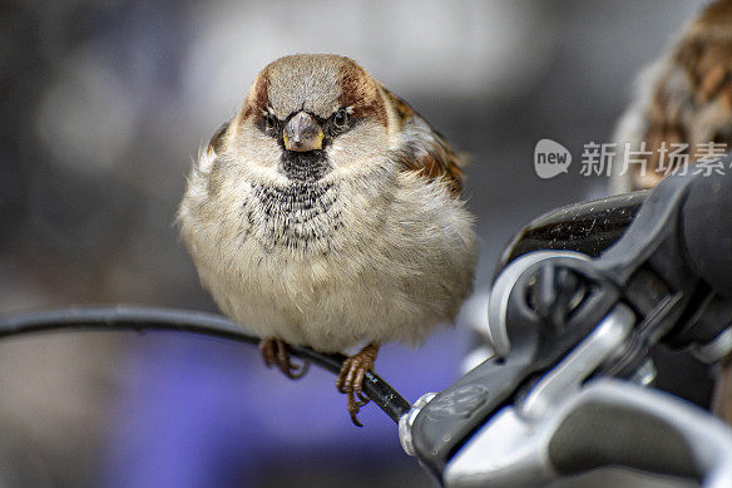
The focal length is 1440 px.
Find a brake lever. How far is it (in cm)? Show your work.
Location: (583, 312)
Edges: (402, 440), (693, 182)
Span in the image = sqrt((693 - 402)^2 + (440 - 182)^2) = 389 px
True span ≈ 8.5 cm
Depth = focal length * true span / span in the image = 1440 * 8.5 / 389 = 31.5 cm
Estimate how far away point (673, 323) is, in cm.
32.4
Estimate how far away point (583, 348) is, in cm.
31.0
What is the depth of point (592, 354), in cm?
30.9
